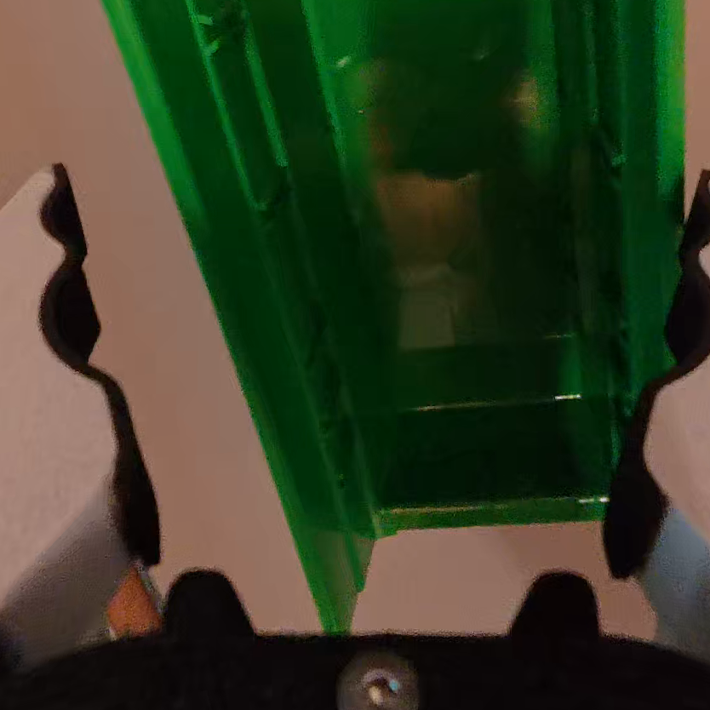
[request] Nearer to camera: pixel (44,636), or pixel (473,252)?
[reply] pixel (44,636)
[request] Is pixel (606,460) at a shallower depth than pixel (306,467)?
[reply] no
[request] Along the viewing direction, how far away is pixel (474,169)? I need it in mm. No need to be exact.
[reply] 223 mm
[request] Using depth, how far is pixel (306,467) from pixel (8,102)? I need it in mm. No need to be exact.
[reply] 172 mm
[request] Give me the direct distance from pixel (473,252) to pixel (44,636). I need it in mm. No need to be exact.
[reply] 198 mm
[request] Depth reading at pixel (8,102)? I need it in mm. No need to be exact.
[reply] 243 mm
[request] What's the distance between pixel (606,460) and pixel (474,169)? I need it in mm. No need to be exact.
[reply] 111 mm
